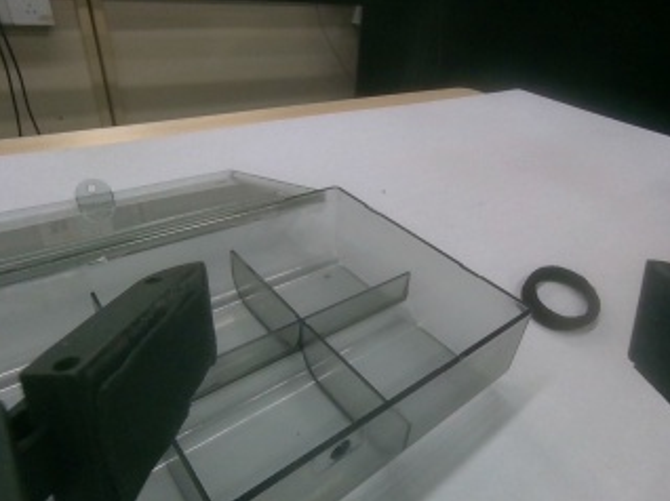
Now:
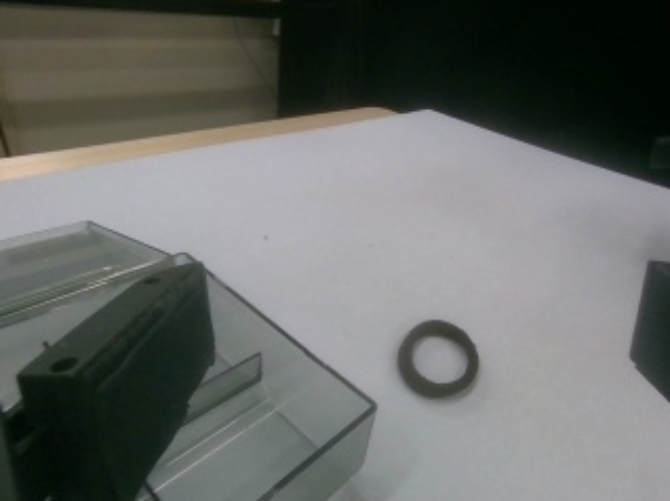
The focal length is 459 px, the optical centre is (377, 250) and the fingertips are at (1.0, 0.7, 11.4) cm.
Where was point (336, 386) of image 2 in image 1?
[490, 292]
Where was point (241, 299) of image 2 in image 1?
[390, 221]
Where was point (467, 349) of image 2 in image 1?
[586, 293]
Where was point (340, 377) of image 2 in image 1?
[494, 285]
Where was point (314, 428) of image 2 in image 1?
[459, 337]
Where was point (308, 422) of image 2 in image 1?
[452, 332]
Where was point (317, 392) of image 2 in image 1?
[466, 302]
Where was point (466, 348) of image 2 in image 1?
[585, 292]
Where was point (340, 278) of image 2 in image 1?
[457, 227]
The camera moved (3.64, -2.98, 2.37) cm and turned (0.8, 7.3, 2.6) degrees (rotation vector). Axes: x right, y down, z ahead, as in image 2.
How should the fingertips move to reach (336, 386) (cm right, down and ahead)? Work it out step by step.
Same point in image 1: (490, 292)
Lens distortion: small
With the camera's turn undone = (490, 292) rotated by (-0.8, -7.3, -2.6) degrees = (432, 294)
Parallax in x = 432 - 336 = 96 px
Pixels from centre = 432 - 377 = 55 px
Depth = (focal length × move right - pixels from centre × move ahead) / parallax = (459 × 3.64 - 55 × 2.37) / 96 = (1670.76 - 130.35) / 96 = 1540.41 / 96 = 16.0 cm
Right of the camera = (x - centre x) × depth / focal length = (336 - 377) × 16.0 / 459 = -1.4 cm
Down from the camera = (y - centre y) × depth / focal length = (386 - 250) × 16.0 / 459 = 4.7 cm
Offset = (right, down, depth) - fingertips = (-1.4, 4.7, 16.0) - (1.0, 0.7, 11.4) = (-2.4, 4.0, 4.6) cm
If I closed now, would that point be between the fingertips? no
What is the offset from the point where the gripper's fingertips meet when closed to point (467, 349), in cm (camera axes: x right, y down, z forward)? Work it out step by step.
Same point in image 1: (586, 293)
Lens distortion: small
With the camera's turn undone = (586, 293) rotated by (-0.8, -7.3, -2.6) degrees = (521, 289)
Parallax in y = 289 - 349 = -60 px
Pixels from centre = 289 - 250 = 39 px
Depth = (focal length × move down - pixels from centre × move ahead) / parallax = (459 × (-2.98) - 39 × 2.37) / (-60) = (-1367.82 - 92.43) / (-60) = -1460.25 / (-60) = 24.3 cm
Right of the camera = (x - centre x) × depth / focal length = (467 - 377) × 24.3 / 459 = 4.8 cm
Down from the camera = (y - centre y) × depth / focal length = (349 - 250) × 24.3 / 459 = 5.2 cm
Offset = (right, down, depth) - fingertips = (4.8, 5.2, 24.3) - (1.0, 0.7, 11.4) = (3.8, 4.5, 12.9) cm
If I closed now, would that point be between the fingertips? no
